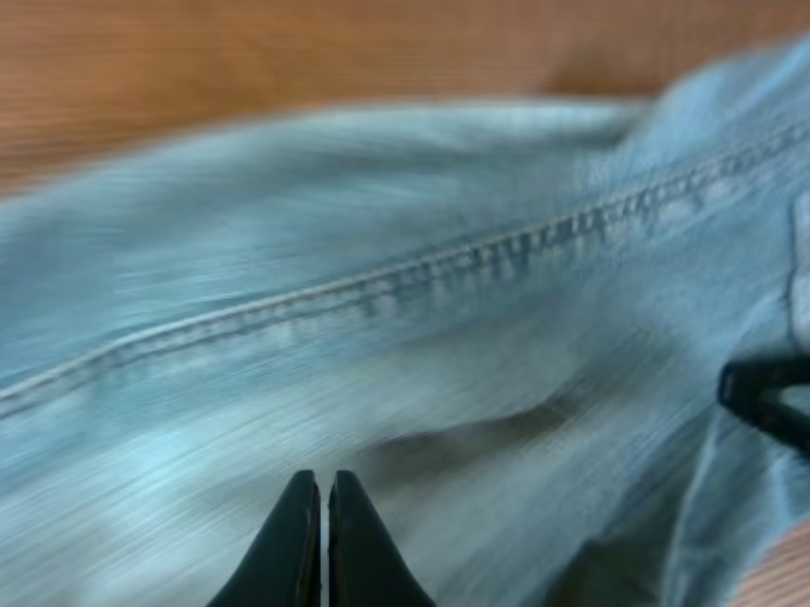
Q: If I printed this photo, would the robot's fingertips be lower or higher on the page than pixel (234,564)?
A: higher
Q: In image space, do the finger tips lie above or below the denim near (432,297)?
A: below
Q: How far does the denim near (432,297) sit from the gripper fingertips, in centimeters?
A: around 9.3 centimeters
